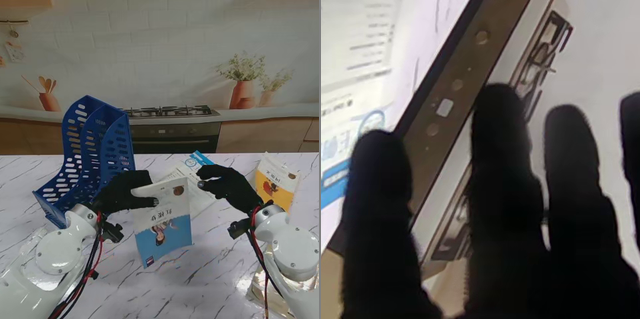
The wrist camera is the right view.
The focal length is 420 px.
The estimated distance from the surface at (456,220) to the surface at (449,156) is 89 mm.
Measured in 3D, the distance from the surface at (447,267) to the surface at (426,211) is 81 mm.
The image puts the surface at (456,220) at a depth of 597 mm.
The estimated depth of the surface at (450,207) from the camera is 599 mm.
